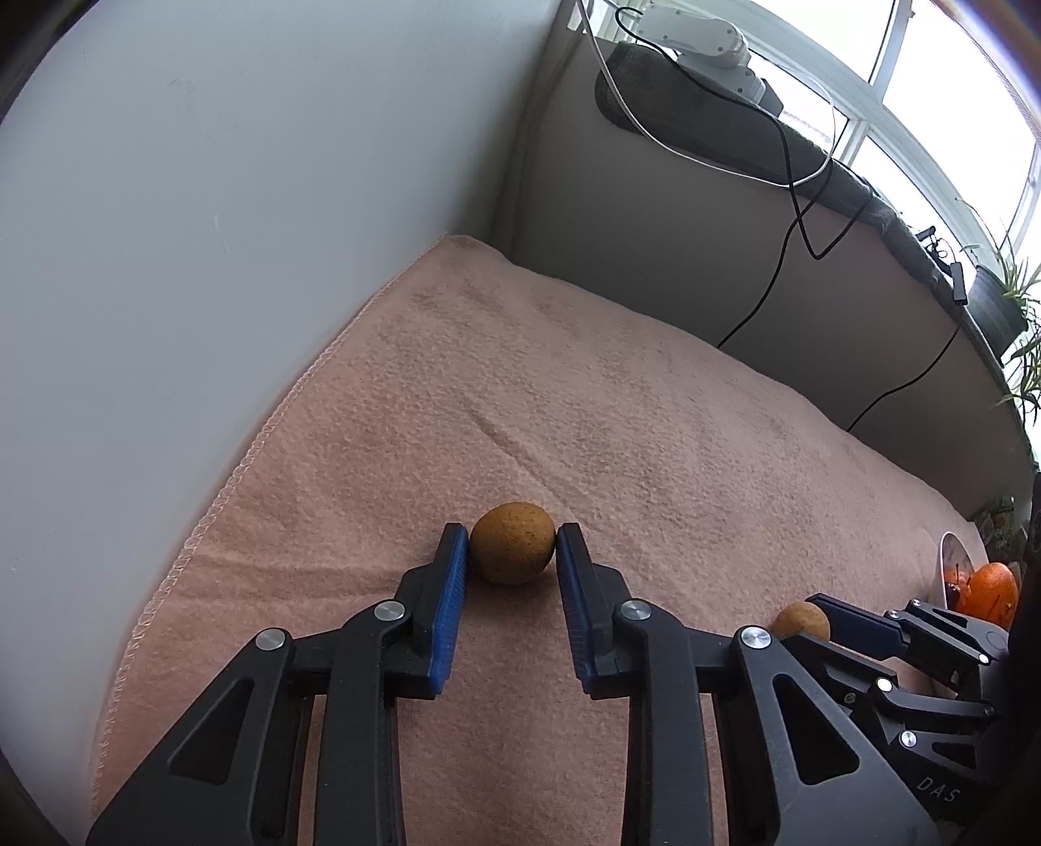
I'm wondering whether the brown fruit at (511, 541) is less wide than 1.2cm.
No.
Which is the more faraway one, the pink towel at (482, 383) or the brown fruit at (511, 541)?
The pink towel.
